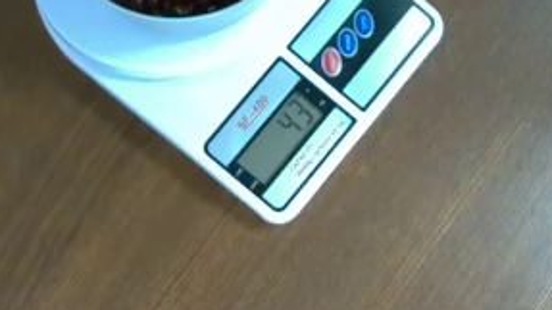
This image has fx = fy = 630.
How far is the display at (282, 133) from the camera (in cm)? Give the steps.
True size ≈ 5.1 cm
Endpoints: (250, 174), (308, 102)
Size in pixels = √((308 - 250)² + (174 - 102)²) = 92 px
Depth = focal length × true size / size in pixels = 630 × 5.1 / 92 = 34.9 cm
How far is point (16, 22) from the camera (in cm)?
37.6
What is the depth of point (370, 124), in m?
0.35
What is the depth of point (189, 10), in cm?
32.7
